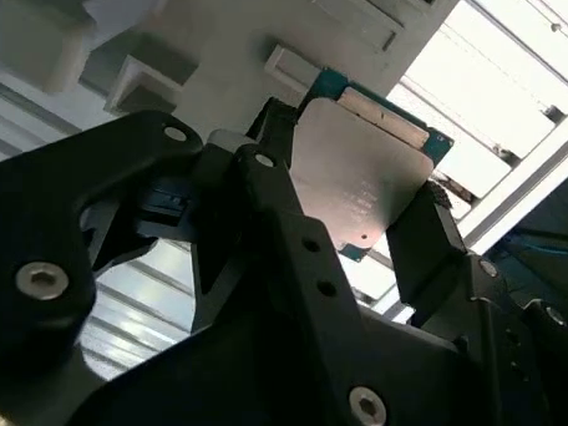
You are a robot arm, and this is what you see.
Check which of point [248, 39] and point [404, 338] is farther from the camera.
Point [248, 39]
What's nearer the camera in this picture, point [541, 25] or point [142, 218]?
Point [142, 218]
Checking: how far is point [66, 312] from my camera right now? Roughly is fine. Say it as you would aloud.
Six centimetres
